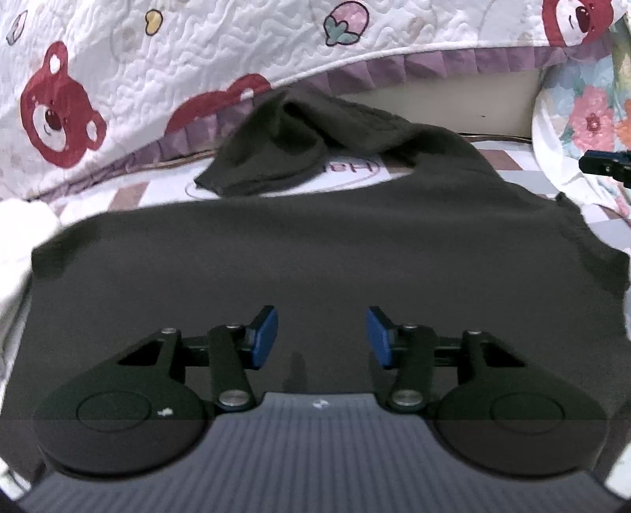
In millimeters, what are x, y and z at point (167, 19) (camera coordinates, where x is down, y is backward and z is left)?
(-317, -284, 214)

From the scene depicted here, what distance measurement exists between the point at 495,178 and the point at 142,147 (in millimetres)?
545

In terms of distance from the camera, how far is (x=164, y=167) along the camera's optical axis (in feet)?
1.428

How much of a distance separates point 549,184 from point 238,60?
524 millimetres

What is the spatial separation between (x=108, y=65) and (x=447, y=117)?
0.573 meters

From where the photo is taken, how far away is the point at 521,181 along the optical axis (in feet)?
1.231

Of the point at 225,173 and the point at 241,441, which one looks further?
the point at 225,173

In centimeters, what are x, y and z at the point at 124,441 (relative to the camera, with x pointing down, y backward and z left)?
(3.9, -3.8, 3.8)

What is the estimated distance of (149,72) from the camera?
1.108ft

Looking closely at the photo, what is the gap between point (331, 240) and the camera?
0.273 m

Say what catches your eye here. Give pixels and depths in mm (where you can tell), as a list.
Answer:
- white cloth [20, 237]
- dark brown garment [316, 253]: 264 mm

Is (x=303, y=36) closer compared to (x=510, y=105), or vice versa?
(x=303, y=36)

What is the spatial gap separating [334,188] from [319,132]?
0.084 meters

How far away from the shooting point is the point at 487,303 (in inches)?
8.38

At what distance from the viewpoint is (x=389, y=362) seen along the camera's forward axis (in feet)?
0.311

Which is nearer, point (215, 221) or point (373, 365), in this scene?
point (373, 365)

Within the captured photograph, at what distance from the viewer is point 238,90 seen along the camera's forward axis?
384mm

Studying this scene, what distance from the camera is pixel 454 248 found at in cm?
25.6
